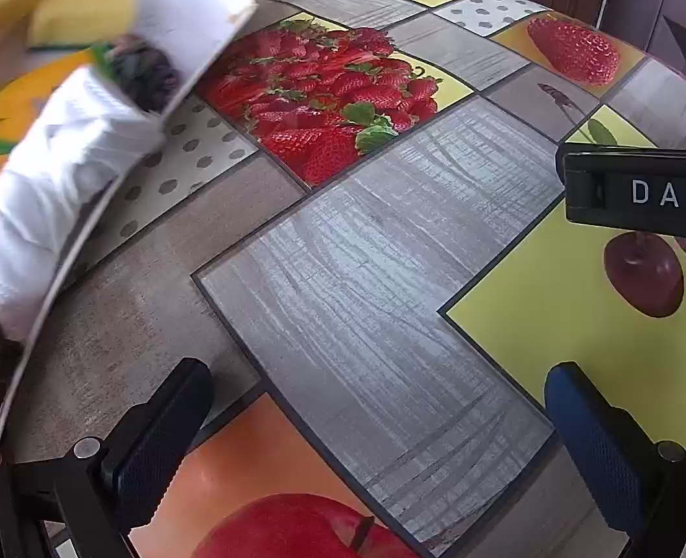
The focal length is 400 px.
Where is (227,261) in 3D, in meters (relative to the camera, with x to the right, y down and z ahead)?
(-0.041, -0.006, 0.137)

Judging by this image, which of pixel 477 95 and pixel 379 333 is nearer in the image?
pixel 379 333

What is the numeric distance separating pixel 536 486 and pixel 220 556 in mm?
89

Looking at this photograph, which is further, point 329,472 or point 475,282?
point 475,282

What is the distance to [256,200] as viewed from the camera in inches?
5.91

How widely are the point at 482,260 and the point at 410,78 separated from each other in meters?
0.111

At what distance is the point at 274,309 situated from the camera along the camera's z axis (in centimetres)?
12.6

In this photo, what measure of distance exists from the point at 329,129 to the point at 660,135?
176 mm

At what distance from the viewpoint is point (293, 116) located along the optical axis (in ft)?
0.572

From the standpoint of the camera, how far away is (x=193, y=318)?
4.97 inches

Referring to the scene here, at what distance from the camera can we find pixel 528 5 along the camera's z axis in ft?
0.734

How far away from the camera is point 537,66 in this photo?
184 millimetres

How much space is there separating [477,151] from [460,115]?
0.081ft

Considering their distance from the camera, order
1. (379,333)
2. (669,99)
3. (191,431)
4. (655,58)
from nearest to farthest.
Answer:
(191,431)
(379,333)
(669,99)
(655,58)

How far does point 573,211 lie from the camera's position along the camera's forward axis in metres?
0.096

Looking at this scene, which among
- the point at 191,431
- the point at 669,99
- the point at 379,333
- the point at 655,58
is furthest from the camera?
the point at 655,58

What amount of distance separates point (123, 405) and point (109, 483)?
5.6 cm

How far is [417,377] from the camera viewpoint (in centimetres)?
11.1

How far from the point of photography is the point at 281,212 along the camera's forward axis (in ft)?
0.479

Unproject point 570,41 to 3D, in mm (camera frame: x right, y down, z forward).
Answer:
(146, -154, 196)

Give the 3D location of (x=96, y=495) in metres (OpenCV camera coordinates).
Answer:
(-0.046, 0.040, 0.055)

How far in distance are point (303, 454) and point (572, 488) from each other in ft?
0.251
